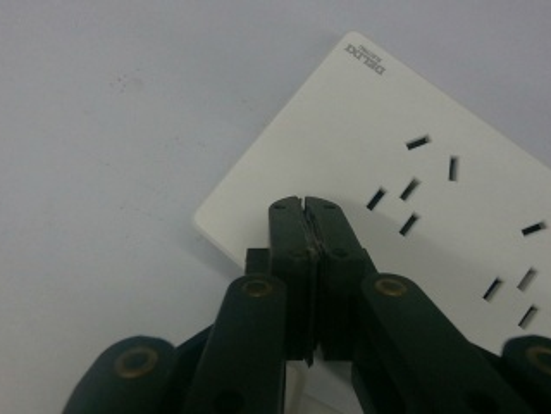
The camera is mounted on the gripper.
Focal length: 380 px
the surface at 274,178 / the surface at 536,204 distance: 81 millimetres
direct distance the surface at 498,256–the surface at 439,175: 30 millimetres
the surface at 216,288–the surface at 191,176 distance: 43 millimetres
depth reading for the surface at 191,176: 144 millimetres
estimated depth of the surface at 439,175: 117 millimetres
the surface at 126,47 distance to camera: 151 millimetres
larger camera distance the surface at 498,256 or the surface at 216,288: The surface at 216,288
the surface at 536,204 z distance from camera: 116 millimetres
